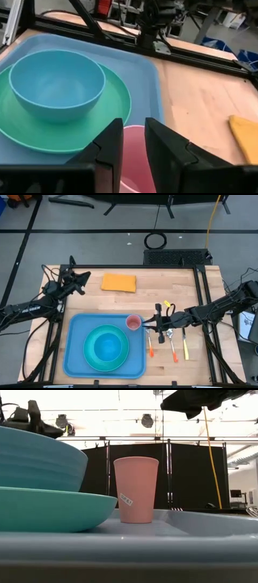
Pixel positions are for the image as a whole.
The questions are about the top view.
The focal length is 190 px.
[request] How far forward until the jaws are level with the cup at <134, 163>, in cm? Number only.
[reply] 11.7
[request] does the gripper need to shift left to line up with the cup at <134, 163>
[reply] no
